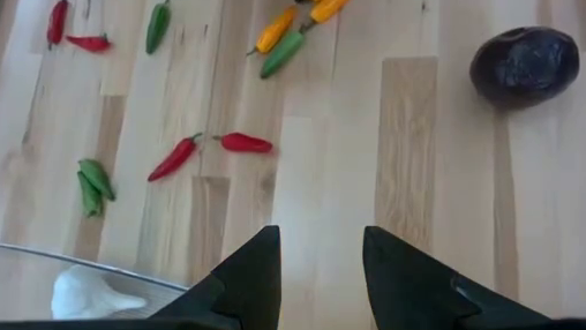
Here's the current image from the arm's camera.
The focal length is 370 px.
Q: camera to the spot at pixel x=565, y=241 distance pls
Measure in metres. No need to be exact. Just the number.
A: 0.27
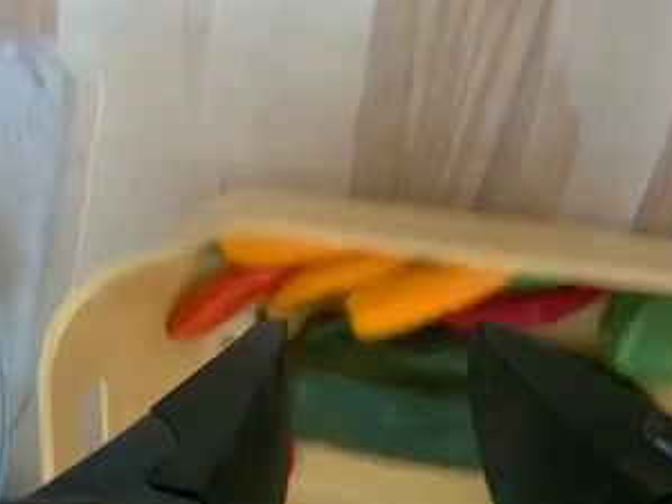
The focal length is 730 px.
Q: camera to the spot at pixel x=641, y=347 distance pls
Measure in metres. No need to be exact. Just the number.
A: 0.22
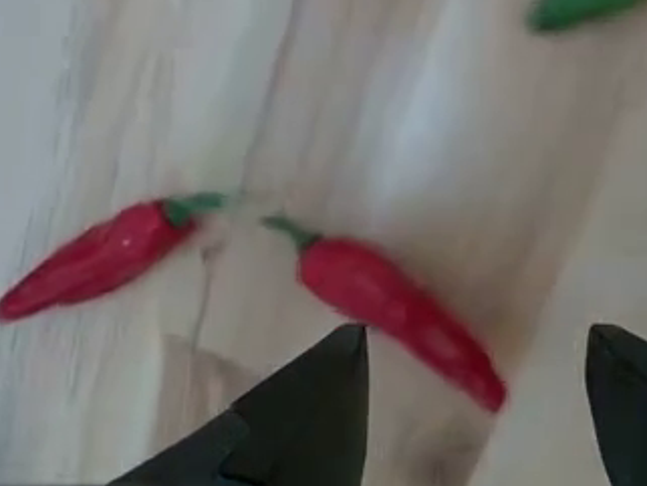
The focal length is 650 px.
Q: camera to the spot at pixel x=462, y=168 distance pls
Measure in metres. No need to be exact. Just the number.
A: 0.14
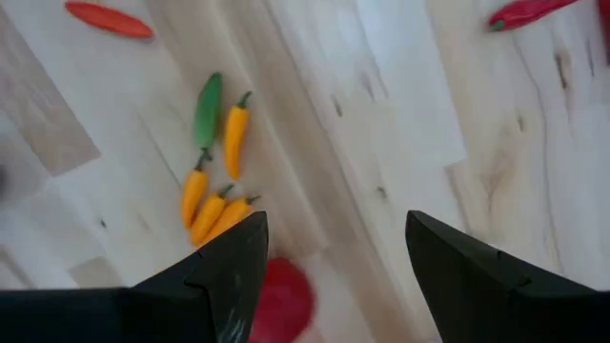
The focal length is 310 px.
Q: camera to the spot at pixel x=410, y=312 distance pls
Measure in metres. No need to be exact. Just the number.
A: 0.29
